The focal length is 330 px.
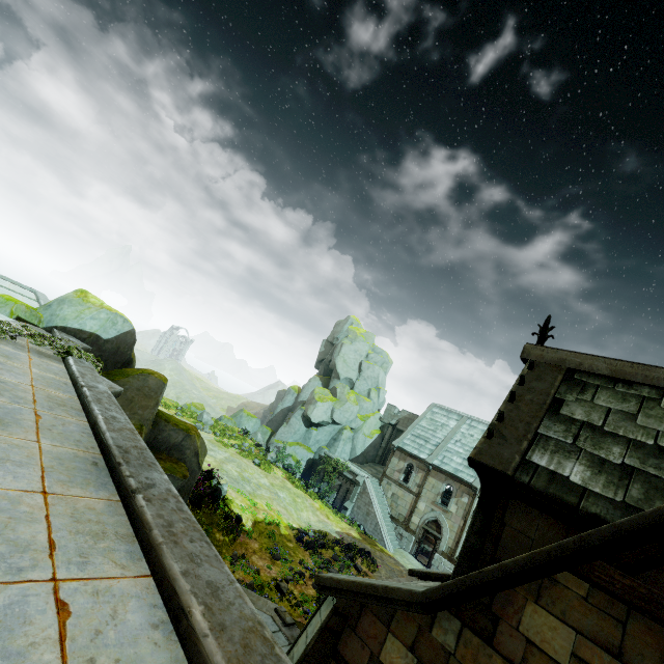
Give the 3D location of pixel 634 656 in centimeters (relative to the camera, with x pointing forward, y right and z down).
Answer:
(396, 361, 387)

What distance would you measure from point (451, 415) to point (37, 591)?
1424 inches

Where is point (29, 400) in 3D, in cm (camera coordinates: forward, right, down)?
(556, -506, 116)

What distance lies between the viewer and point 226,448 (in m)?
27.7

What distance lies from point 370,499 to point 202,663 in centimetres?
3095

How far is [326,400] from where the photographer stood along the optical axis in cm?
3753

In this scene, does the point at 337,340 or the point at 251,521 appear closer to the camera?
the point at 251,521

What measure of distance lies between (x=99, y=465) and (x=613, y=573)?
22.8 ft

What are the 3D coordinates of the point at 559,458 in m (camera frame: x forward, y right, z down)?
(5.89, 4.04, 2.24)

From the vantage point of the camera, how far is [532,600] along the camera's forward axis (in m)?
4.68

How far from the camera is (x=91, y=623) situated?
2.38m

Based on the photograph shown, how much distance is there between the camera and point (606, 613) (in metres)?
4.23

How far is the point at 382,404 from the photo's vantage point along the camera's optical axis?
4284 cm

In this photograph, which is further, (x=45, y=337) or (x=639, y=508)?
(x=45, y=337)

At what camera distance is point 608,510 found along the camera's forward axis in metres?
5.03

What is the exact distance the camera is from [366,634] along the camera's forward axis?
5.70m

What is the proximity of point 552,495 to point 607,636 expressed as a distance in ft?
5.66

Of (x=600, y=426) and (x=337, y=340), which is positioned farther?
(x=337, y=340)

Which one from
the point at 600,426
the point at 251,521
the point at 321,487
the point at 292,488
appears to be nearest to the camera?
the point at 600,426

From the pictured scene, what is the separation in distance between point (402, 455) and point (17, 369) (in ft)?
101

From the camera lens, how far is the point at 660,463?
5.32m

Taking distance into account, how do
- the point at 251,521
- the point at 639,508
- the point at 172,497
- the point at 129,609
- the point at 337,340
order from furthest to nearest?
the point at 337,340, the point at 251,521, the point at 639,508, the point at 172,497, the point at 129,609

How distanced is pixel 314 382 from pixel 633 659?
40160 mm
